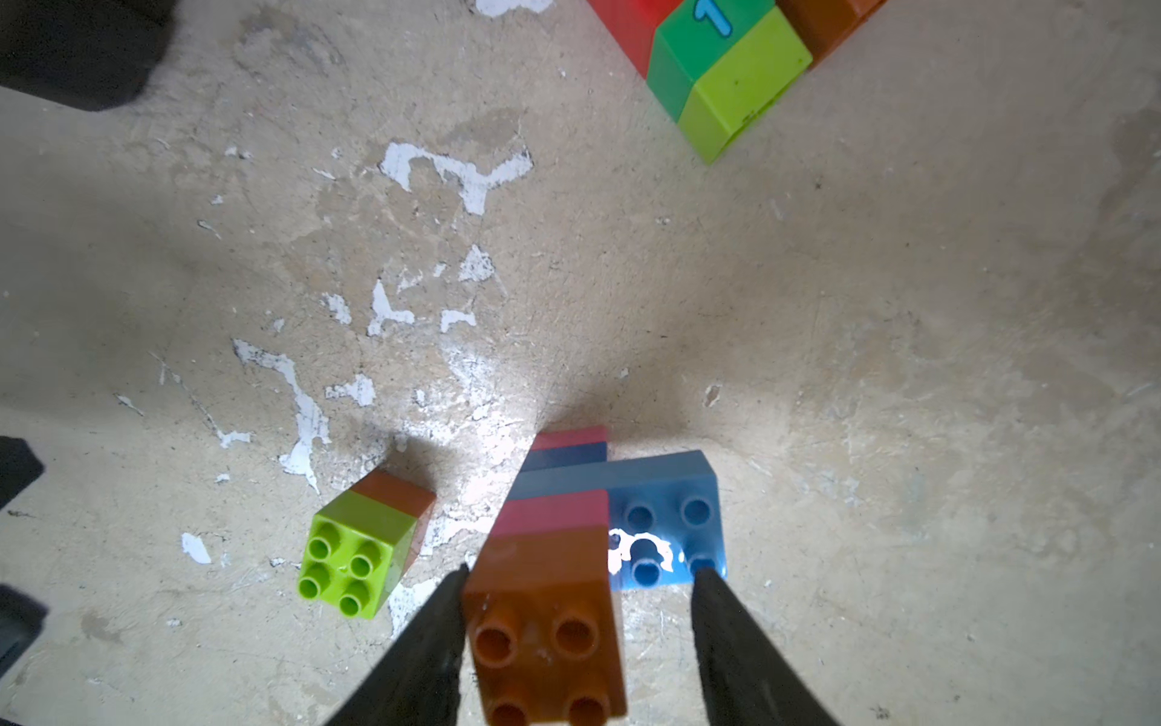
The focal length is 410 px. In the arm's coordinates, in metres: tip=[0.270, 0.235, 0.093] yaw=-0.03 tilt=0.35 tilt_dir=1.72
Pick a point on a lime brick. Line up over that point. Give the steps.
Lime brick: at (360, 533)
Going straight down, the gripper lands at: (580, 594)
Error right in the image: about -0.084 m
Error up in the image: about -0.015 m (measured parallel to the ground, though from here the point appears above the landing spot)
Image right, in the arm's axes = (cos(yaw), sin(yaw)) = (cos(-0.03), sin(-0.03)) = (1.000, -0.030)
Image up, in the arm's axes = (-sin(yaw), cos(yaw)) = (0.030, 1.000)
Move = error right * image right + error up * image up = -0.084 * (1.000, -0.030) + (-0.015) * (0.030, 1.000) = (-0.084, -0.012) m
Target = tip + move = (0.270, 0.235) + (-0.084, -0.012) = (0.186, 0.223) m
Length of the move = sqrt((-0.084)^2 + (-0.012)^2) = 0.085 m
Lined up already (within 0.02 m)? 0.085 >= 0.02, so no
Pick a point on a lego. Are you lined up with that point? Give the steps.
Lego: at (759, 66)
Going straight down, the gripper lands at: (580, 594)
Error right in the image: about 0.051 m
Error up in the image: about 0.131 m
Image right, in the arm's axes = (cos(yaw), sin(yaw)) = (cos(-0.03), sin(-0.03)) = (1.000, -0.030)
Image up, in the arm's axes = (-sin(yaw), cos(yaw)) = (0.030, 1.000)
Move = error right * image right + error up * image up = 0.051 * (1.000, -0.030) + 0.131 * (0.030, 1.000) = (0.055, 0.129) m
Target = tip + move = (0.270, 0.235) + (0.055, 0.129) = (0.325, 0.364) m
Length of the move = sqrt(0.055^2 + 0.129^2) = 0.140 m
Lined up (within 0.02 m)? 0.140 >= 0.02, so no
